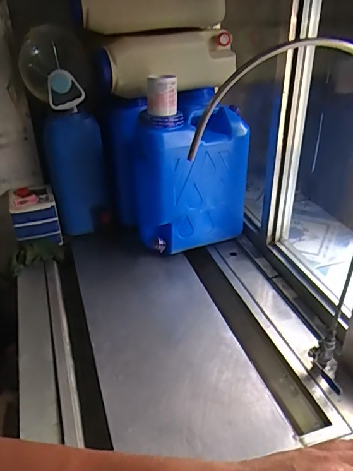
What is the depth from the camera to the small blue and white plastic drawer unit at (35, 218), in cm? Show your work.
Opposite edges: (35, 186), (35, 240)
Physical size across the line of sight ≈ 17.5 cm
Apparent size = 240 - 186 = 54 px
Focal length ≈ 420 px
Depth = focal length * physical size / apparent size = 420 * 17.5 / 54 = 136.1 cm
